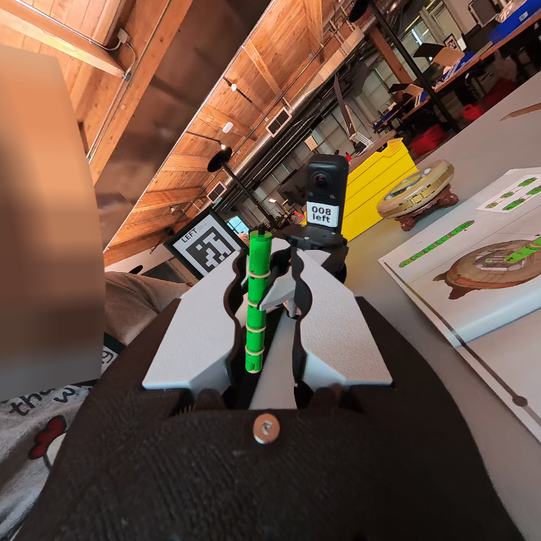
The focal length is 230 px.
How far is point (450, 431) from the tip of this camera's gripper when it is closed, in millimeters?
120

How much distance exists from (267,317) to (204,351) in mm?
345

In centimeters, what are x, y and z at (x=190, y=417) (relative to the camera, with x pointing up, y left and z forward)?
(-3.4, 1.8, 5.2)

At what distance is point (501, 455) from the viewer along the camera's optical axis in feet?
0.32

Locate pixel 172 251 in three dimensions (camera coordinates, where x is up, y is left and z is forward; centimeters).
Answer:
(7.6, 38.8, 89.5)

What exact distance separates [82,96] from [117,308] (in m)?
3.70

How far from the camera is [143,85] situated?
2.63m

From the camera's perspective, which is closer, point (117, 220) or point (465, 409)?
point (465, 409)

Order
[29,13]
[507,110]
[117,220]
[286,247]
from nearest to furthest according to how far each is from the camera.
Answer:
[286,247], [507,110], [29,13], [117,220]

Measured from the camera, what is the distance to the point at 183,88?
8.485 feet

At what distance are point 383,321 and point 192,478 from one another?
72mm

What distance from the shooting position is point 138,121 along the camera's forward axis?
2.82 meters

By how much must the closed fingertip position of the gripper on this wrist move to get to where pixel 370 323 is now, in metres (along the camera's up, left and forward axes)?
(-0.032, -0.037, -0.071)

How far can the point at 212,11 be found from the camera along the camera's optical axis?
7.363 feet

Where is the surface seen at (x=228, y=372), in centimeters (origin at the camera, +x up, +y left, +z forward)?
(-3.2, 1.3, 7.1)

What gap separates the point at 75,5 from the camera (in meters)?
2.03

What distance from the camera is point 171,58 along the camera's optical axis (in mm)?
2476

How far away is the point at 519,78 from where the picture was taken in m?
2.80

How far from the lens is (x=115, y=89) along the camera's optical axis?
8.858 ft

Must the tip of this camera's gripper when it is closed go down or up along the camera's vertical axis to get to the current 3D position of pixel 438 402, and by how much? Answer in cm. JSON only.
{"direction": "down", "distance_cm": 4.7}

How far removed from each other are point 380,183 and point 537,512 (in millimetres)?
438

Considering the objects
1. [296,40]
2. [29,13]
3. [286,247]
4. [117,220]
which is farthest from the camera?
[296,40]

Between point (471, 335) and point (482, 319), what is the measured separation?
0.040 ft

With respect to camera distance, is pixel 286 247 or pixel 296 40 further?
pixel 296 40

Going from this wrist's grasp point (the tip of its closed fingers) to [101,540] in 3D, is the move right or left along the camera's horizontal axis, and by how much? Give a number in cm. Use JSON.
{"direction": "left", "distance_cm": 2.6}

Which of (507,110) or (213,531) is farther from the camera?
(507,110)

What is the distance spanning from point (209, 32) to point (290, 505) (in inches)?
134.72
